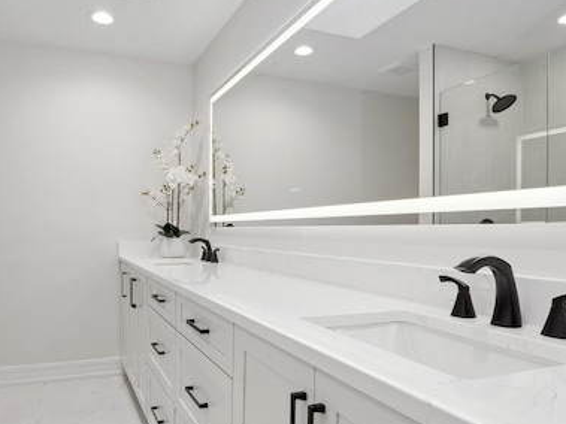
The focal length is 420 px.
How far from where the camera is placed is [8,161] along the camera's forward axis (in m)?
2.59

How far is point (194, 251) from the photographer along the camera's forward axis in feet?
10.2

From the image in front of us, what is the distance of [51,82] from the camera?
9.02 ft

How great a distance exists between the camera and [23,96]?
265cm

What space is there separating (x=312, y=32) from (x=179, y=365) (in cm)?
146

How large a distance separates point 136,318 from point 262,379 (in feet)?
5.17

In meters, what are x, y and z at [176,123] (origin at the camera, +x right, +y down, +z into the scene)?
(-0.84, -0.69, 3.20)

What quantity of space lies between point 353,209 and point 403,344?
619 millimetres

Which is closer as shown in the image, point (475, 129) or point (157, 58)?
point (475, 129)

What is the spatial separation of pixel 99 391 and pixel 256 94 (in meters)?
2.12

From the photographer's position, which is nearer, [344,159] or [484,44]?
[484,44]

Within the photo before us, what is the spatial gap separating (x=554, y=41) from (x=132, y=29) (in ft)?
7.72

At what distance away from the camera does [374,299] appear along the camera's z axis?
4.34 ft

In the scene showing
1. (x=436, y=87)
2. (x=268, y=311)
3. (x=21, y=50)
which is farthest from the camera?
(x=21, y=50)

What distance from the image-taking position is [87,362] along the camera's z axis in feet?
9.15

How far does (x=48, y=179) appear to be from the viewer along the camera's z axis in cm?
271

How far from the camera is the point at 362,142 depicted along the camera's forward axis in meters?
1.64

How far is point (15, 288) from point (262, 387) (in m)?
2.45

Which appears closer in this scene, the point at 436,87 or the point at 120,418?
the point at 436,87

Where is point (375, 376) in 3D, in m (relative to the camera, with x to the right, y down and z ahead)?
(0.12, 0.23, 0.61)

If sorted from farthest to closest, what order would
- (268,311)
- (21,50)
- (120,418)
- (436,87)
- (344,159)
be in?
1. (21,50)
2. (120,418)
3. (344,159)
4. (436,87)
5. (268,311)

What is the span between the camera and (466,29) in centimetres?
124

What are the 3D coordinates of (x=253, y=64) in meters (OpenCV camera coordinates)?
(-0.18, -0.80, 2.32)
